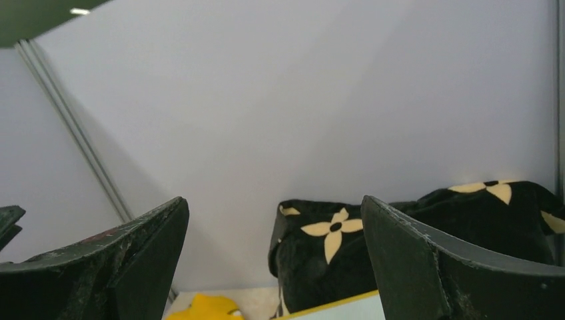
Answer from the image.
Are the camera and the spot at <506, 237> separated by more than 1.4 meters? no
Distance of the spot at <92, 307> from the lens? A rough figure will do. roughly 0.07 meters
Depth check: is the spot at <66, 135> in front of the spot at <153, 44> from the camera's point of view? no
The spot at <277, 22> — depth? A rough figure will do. roughly 0.65 meters
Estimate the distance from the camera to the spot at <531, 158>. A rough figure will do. roughly 0.63 meters
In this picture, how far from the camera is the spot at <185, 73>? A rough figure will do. roughly 0.75 meters
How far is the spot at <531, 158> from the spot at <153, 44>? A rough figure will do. roughly 0.94 meters
